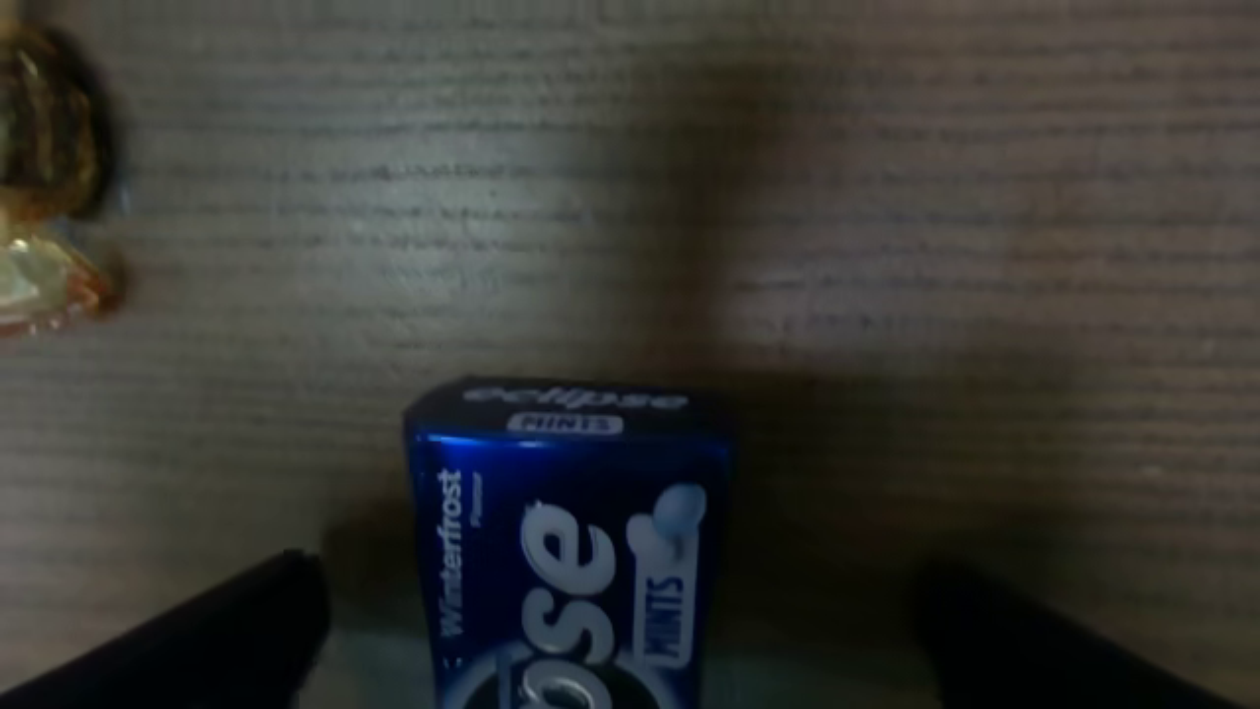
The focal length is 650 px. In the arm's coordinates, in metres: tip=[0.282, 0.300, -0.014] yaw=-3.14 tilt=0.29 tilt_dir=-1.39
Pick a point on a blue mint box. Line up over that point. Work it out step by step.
Blue mint box: at (571, 522)
Going straight down, the gripper lands at: (628, 558)
Error right in the picture ~ -0.006 m
Error up in the picture ~ 0.016 m
Picture right, in the arm's axes = (cos(yaw), sin(yaw)) = (cos(-3.14), sin(-3.14)) = (-1.000, -0.002)
Picture up, in the arm's axes = (-sin(yaw), cos(yaw)) = (0.002, -1.000)
Move = error right * picture right + error up * picture up = -0.006 * (-1.000, -0.002) + 0.016 * (0.002, -1.000) = (0.006, -0.016) m
Target = tip + move = (0.282, 0.300) + (0.006, -0.016) = (0.288, 0.284) m
Length of the move = sqrt(0.006**2 + (-0.016)**2) = 0.017 m
Lined up to begin with (within 0.02 m)? 0.017 < 0.02, so yes
